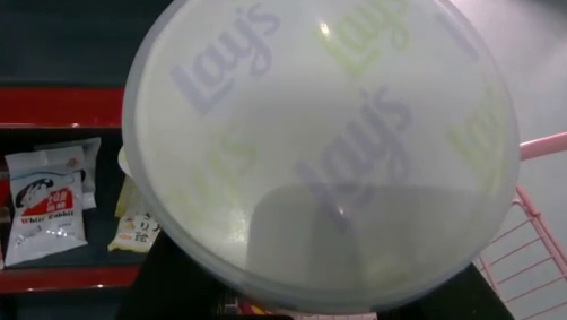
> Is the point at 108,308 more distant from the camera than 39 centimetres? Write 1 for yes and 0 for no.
1
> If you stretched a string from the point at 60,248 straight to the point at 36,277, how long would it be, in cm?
6.5 centimetres
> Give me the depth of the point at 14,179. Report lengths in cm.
65.3 centimetres
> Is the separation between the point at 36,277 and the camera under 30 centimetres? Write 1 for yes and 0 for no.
0
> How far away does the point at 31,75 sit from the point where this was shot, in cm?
32.0 centimetres
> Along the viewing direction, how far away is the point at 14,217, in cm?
62.8 centimetres
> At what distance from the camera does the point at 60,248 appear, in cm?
62.4 centimetres
